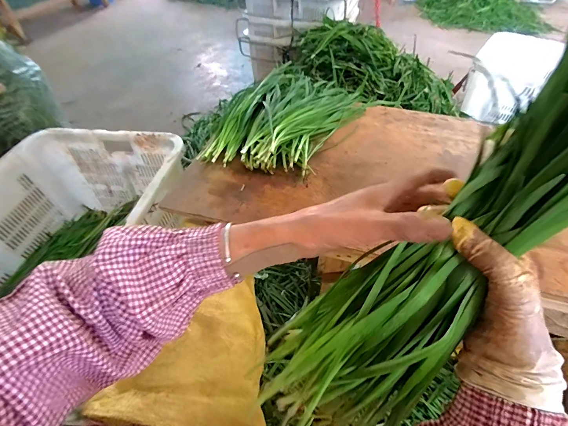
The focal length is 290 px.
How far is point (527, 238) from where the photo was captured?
0.193 metres

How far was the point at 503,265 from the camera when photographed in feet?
0.624

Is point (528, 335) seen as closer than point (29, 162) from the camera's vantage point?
Yes

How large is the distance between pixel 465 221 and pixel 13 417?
1.050 feet

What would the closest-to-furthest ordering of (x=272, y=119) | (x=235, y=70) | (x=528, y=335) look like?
1. (x=528, y=335)
2. (x=272, y=119)
3. (x=235, y=70)

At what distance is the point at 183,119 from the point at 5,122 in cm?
73.7

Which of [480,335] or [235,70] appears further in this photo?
[235,70]

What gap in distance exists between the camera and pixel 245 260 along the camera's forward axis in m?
0.250

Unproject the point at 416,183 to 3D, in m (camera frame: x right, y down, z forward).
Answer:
(0.115, -0.025, 0.256)

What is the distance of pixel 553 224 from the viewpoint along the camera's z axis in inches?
7.20

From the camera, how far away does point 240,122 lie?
618 millimetres

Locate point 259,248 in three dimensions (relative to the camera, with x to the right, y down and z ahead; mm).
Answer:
(-20, 29, 240)

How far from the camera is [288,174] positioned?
21.90 inches

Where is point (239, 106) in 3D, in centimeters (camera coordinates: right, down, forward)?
(-9.7, -23.3, 64.4)

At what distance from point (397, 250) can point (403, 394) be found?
0.127 meters

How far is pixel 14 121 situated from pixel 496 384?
1616mm

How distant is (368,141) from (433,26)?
232.3cm

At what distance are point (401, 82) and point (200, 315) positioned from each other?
3.317ft

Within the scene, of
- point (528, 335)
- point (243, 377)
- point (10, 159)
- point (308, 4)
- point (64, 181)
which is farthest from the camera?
point (308, 4)

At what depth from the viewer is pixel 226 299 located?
1.404 feet

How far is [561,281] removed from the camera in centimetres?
40.2

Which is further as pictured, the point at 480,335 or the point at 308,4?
the point at 308,4

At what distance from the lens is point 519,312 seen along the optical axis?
7.55 inches
